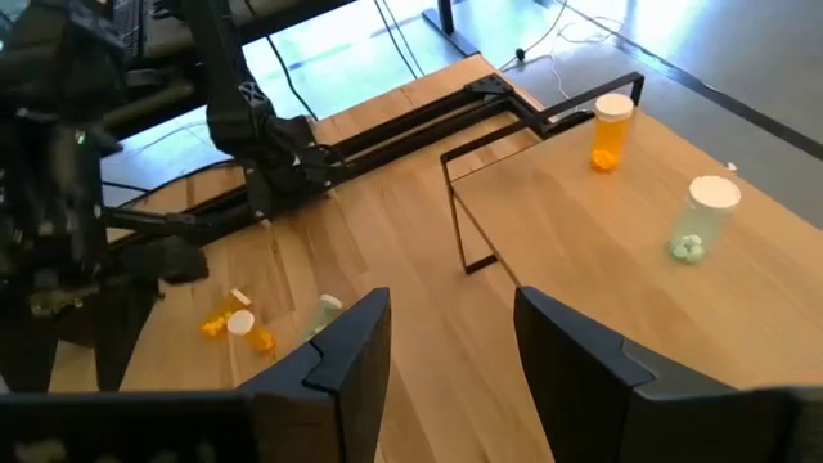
Suppose the left side of the image were blacked out. Would the pale green bottle at x=704, y=219 be hidden? Answer: No
If I nudge the pale green bottle at x=704, y=219 horizontally to decrease its separation from the gripper, does it move left or right? Answer: Left
Rotate this image 180 degrees: would the orange bottle at x=611, y=133 then appear lower than the pale green bottle at x=704, y=219? Answer: Yes
